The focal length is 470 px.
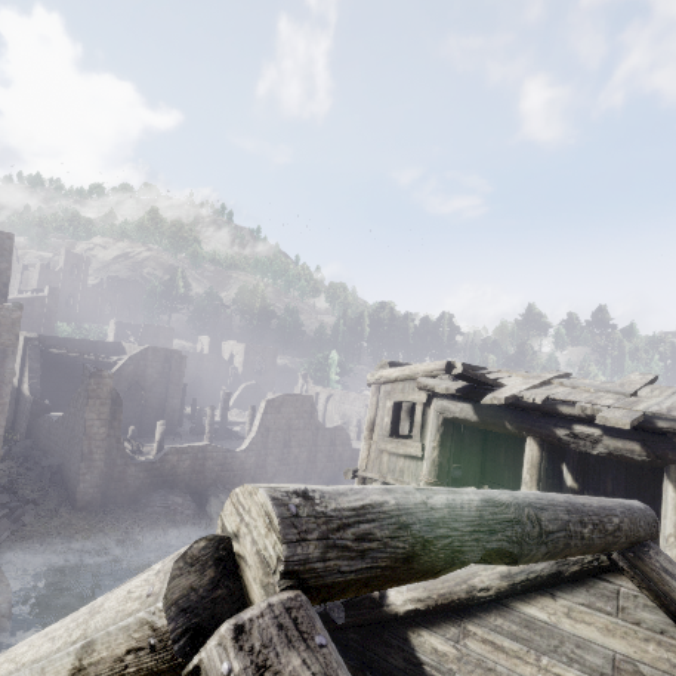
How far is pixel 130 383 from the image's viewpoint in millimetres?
34909

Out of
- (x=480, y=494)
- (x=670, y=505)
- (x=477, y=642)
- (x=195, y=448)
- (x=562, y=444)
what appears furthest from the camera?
(x=195, y=448)

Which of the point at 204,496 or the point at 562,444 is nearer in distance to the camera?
the point at 562,444

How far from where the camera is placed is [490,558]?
9.48ft

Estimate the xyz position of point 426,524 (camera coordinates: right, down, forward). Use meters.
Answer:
(0.40, 0.88, 2.27)

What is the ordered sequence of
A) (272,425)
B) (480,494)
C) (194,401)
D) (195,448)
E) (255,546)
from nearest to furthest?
(255,546)
(480,494)
(195,448)
(272,425)
(194,401)

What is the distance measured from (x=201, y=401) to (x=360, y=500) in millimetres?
62850

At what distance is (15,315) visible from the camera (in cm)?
2043

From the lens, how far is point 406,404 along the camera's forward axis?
14054mm

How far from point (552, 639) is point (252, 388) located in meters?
52.4

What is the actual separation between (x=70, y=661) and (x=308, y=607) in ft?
3.54

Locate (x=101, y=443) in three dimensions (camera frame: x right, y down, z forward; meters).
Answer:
(-12.49, 5.57, 23.86)

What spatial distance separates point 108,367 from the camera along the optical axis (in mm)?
43230

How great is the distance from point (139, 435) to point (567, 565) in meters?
35.1

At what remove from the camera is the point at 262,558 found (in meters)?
1.68

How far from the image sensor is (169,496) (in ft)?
87.1

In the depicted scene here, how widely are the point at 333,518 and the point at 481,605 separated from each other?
15.5 ft

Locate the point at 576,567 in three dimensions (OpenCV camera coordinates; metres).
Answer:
(2.38, 2.33, 5.02)

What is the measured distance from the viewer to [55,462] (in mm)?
25436

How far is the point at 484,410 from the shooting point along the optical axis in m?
10.4

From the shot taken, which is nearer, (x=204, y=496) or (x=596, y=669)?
(x=596, y=669)

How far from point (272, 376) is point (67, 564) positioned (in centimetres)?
5027

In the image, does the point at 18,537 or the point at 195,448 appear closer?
the point at 18,537
